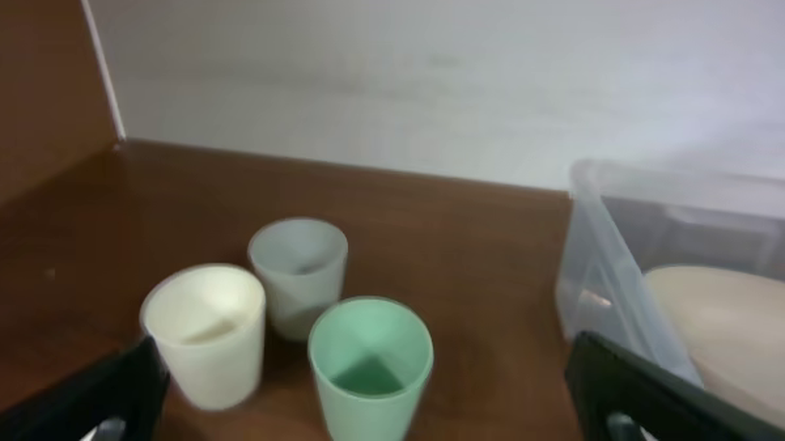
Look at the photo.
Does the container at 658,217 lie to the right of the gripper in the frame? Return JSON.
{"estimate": true}
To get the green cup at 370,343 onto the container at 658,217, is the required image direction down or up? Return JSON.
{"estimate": "up"}
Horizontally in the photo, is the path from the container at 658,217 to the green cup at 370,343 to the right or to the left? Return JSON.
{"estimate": "left"}
